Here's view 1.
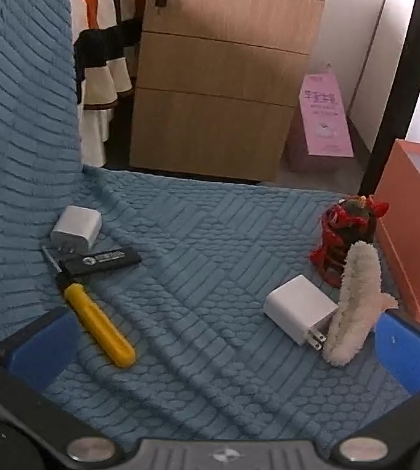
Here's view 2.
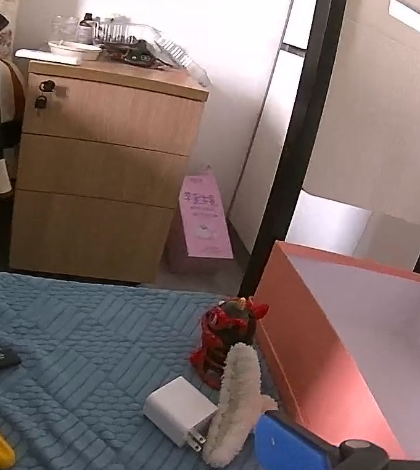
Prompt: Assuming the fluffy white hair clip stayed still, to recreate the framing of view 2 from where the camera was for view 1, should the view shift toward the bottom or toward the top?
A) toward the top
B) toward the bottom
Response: A

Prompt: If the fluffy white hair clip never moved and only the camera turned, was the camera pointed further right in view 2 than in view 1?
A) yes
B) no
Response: A

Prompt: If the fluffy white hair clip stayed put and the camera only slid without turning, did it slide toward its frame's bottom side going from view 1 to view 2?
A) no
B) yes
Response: A

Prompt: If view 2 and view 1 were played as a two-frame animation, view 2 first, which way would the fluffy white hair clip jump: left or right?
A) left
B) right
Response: B

